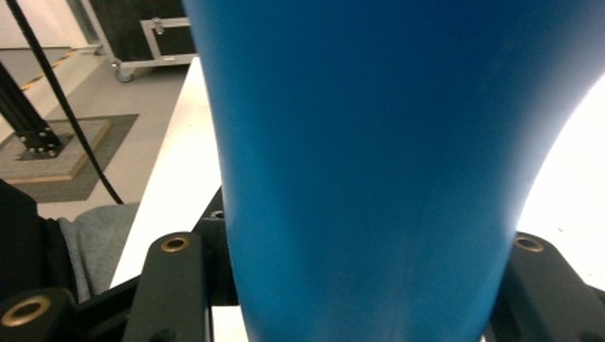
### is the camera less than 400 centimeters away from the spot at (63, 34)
yes

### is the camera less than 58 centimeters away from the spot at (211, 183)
yes

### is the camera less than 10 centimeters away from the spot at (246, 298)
yes

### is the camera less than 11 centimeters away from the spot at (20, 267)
no

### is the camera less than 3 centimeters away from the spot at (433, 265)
no

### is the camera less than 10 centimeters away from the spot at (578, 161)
no

